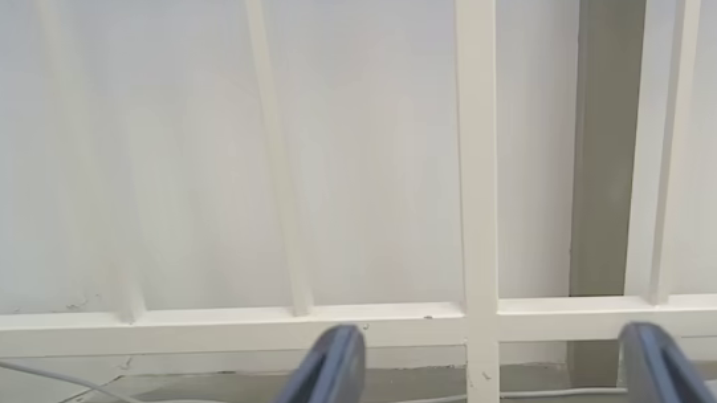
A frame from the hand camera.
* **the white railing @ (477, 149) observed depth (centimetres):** 65.1
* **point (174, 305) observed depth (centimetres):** 102.5
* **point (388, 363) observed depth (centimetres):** 94.5
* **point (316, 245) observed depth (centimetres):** 96.9
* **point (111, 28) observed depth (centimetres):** 92.3
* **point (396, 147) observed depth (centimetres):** 91.2
